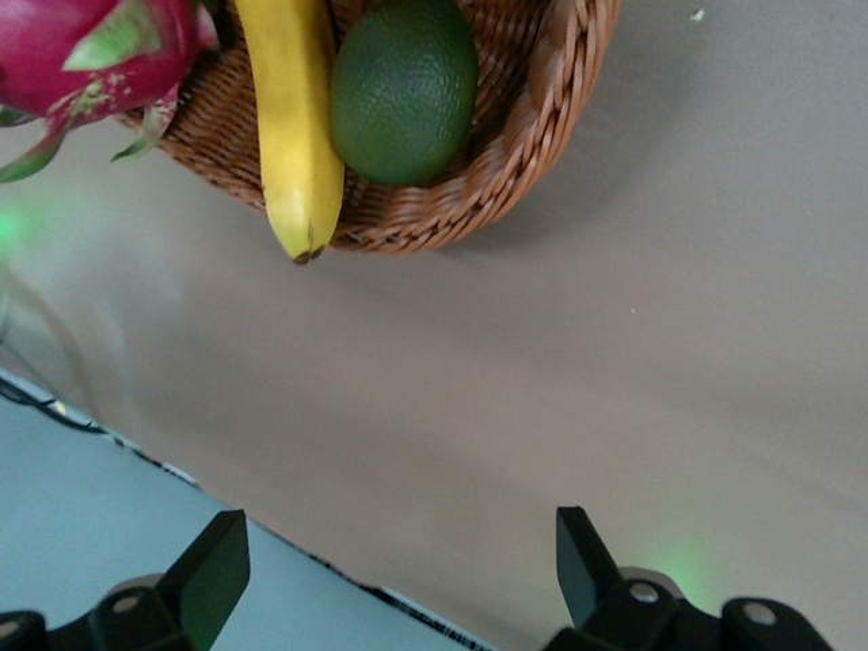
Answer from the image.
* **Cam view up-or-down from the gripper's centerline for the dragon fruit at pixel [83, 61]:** Up
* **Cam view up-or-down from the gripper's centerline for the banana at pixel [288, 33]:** Up
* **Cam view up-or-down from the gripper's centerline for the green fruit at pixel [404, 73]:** Up
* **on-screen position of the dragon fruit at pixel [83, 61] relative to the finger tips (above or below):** Above
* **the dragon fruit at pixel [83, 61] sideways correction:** Left by 5.1 inches
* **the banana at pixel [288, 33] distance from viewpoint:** 9.3 inches
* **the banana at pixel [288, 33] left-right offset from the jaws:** Left by 2.2 inches
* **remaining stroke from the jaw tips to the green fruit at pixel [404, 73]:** 2.6 inches
